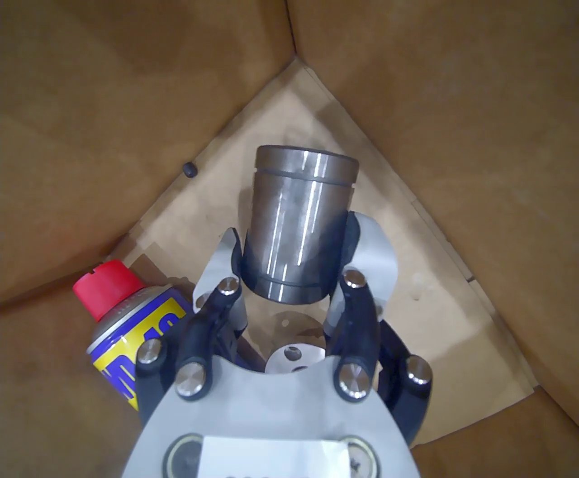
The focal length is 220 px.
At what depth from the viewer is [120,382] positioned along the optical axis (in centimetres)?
11.3

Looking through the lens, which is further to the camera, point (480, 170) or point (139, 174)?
point (139, 174)

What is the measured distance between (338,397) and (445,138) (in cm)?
8.4

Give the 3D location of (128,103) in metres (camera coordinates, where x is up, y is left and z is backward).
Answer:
(0.047, 0.055, -0.075)

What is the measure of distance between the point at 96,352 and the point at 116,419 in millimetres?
53

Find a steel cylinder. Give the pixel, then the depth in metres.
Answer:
(299, 217), 0.092 metres

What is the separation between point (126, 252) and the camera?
0.561 feet

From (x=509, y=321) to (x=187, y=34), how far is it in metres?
0.22

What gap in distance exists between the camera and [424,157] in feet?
0.28

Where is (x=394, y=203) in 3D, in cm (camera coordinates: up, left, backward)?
(1.7, -6.8, -12.9)

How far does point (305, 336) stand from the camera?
0.15 m

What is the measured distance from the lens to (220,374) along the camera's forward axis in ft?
0.20

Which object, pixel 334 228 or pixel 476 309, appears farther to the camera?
pixel 476 309

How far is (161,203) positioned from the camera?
156mm

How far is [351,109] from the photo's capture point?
0.12 meters

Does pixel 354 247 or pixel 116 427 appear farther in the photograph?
pixel 116 427

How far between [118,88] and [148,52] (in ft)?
0.05

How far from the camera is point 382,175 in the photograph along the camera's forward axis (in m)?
0.13
